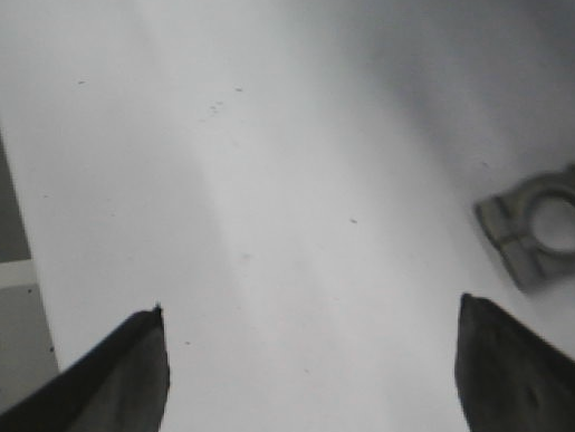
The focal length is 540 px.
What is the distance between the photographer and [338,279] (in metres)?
0.235

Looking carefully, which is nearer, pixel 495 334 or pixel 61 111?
pixel 495 334

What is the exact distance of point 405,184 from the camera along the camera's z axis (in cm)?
23.5

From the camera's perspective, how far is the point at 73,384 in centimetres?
8.7

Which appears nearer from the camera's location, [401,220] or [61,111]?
[401,220]

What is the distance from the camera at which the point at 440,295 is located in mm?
222

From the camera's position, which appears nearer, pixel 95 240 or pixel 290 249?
pixel 290 249

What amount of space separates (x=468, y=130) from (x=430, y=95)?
2.3 centimetres

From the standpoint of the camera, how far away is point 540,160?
0.724 feet

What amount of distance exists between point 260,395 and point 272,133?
0.117 metres

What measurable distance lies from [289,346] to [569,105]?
0.505 ft

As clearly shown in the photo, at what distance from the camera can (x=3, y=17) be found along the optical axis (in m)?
0.321

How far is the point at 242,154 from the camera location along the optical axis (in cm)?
25.9

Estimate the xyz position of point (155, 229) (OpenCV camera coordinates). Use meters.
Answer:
(-0.063, 0.006, 0.264)

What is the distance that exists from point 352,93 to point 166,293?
0.125 m

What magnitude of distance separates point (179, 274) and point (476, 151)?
143 millimetres

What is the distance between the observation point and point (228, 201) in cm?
25.6

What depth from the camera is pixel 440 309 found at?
0.221 metres

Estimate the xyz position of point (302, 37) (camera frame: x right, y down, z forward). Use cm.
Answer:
(0.7, -8.7, 26.3)

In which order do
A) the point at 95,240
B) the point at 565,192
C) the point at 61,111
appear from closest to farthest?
the point at 565,192, the point at 95,240, the point at 61,111

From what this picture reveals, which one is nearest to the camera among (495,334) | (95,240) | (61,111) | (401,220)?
(495,334)

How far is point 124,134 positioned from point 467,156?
16.8cm

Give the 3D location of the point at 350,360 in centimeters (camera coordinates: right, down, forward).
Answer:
(2.6, 5.9, 22.7)
